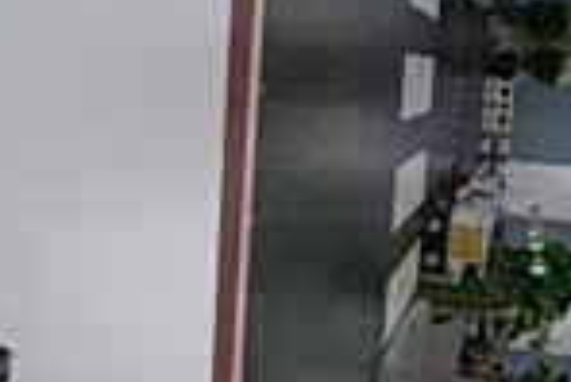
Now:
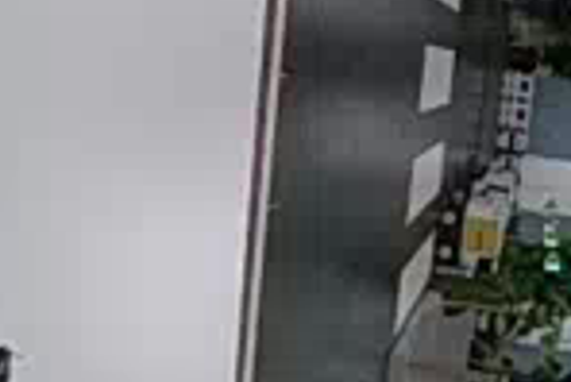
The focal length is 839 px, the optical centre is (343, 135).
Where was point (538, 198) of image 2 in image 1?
[522, 203]
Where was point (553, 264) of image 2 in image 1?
[539, 268]
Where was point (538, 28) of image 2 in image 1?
[517, 34]
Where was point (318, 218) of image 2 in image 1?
[302, 229]
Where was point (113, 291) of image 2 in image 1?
[81, 301]
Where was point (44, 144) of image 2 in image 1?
[5, 156]
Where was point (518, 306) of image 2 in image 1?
[506, 311]
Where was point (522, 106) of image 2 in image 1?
[504, 111]
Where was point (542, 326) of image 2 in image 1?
[530, 330]
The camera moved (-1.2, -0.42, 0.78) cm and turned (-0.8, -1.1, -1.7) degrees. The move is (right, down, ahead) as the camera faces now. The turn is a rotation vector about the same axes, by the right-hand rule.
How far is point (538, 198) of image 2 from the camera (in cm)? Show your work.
In image 1: (522, 203)
Lens distortion: small
With the camera's turn undone = (522, 203) rotated by (0.8, 1.1, 1.7) degrees = (537, 197)
Parallax in x = 537 - 538 = -1 px, too small to triangulate
Estimated depth ≈ 1396.3 cm
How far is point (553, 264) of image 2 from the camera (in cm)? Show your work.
In image 1: (539, 268)
Lens distortion: small
With the camera's turn undone = (539, 268) rotated by (0.8, 1.1, 1.7) degrees = (552, 263)
Parallax in x = 552 - 553 = -1 px, too small to triangulate
Estimated depth ≈ 924.1 cm
